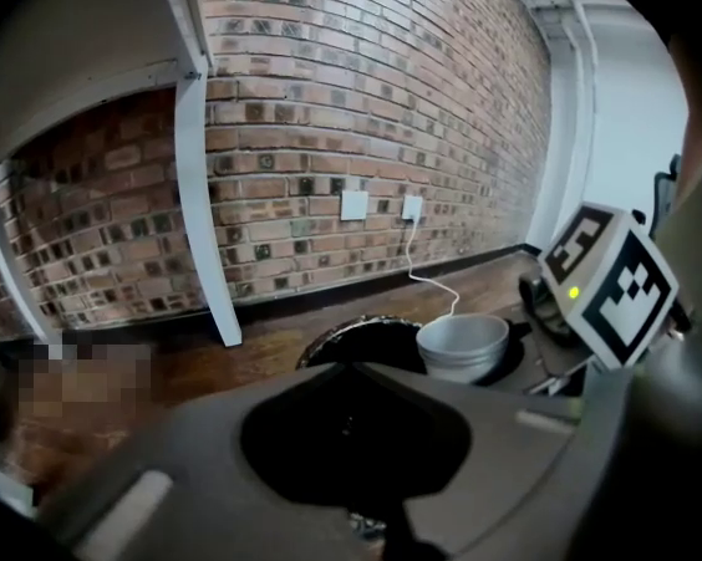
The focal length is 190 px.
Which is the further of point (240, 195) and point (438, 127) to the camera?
point (438, 127)

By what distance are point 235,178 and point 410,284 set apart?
2.586 ft

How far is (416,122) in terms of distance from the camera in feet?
1.59

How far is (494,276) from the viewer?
3.530 feet

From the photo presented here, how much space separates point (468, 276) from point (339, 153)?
99.0cm

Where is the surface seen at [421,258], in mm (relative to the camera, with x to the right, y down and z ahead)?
(320, -100, 825)

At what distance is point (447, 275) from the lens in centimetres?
100.1

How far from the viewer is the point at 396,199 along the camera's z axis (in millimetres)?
603

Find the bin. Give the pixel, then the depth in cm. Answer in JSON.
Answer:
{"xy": [350, 333], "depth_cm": 24.4}

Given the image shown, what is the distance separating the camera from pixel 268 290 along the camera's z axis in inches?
21.56

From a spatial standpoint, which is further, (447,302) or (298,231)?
(447,302)

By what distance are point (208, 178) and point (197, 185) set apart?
0.08 m

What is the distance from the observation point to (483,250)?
3.750 ft

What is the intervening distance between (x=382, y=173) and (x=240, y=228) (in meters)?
0.44

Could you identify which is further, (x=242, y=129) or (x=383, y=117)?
(x=383, y=117)

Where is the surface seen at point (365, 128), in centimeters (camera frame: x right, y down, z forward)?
(4.6, -42.3, 43.3)

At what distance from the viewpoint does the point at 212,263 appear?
1.155 feet

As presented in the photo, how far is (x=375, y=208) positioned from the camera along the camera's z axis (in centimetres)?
58.1

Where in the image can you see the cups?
[464,343]
